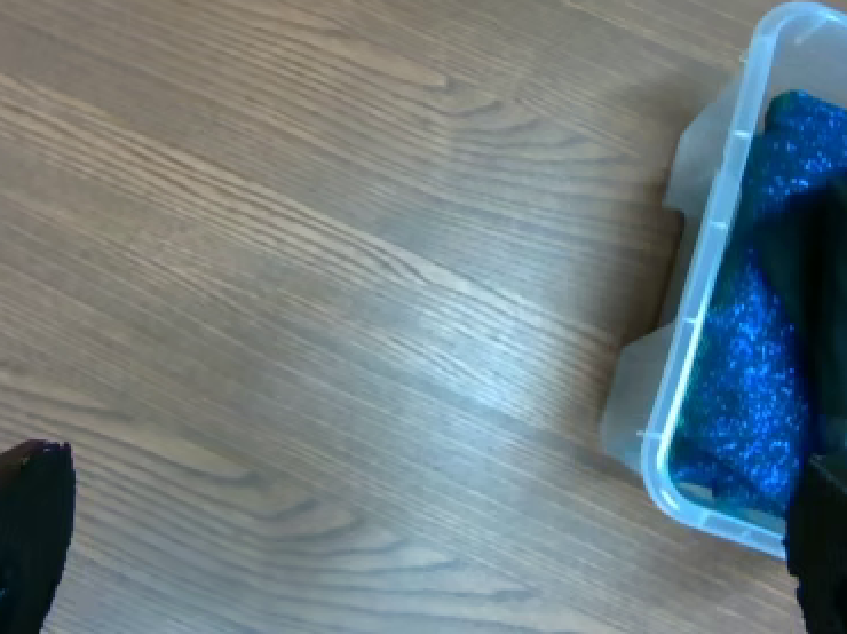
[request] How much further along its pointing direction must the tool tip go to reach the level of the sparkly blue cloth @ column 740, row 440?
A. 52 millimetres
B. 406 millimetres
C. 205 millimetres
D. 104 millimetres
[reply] C
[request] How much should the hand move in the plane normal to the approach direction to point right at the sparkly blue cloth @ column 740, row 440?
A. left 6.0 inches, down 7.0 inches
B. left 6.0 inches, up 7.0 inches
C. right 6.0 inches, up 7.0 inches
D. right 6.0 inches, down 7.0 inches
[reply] D
